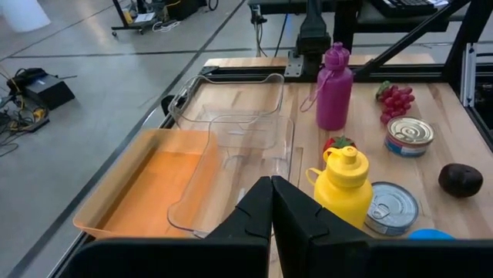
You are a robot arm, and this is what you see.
I'm aiming for the dark round fruit seen at column 459, row 177: left or right from here?
right
What's the along-axis gap between the gripper tips and the dark round fruit seen at column 459, row 177, in millimeters?
263
